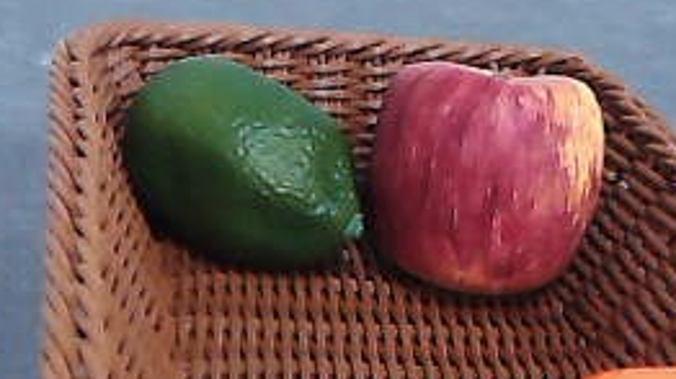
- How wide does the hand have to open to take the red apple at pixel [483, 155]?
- 0.066 m
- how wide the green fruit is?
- 0.079 m
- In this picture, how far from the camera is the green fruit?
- 0.346 m
